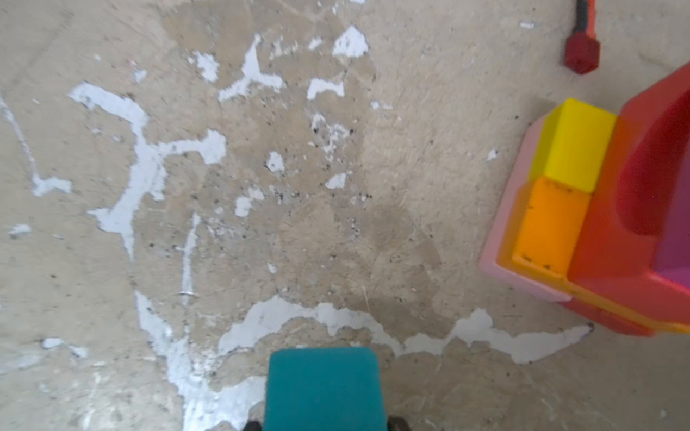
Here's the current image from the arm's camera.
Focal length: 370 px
Question: depth of the spot at pixel [354, 41]
In mm, please.
Answer: 166 millimetres

Question: How far is the spot at pixel [280, 147] located from the spot at pixel [375, 182] (mm)?
Answer: 42 millimetres

Question: So is the spot at pixel [236, 114] further from the camera than 200 millimetres, would you say?
Answer: No

Question: The spot at pixel [280, 147] is how far from the camera (mm)?
Answer: 154 millimetres

Question: At what distance from the camera does the spot at pixel [213, 322] appear (mm)?
Answer: 137 millimetres

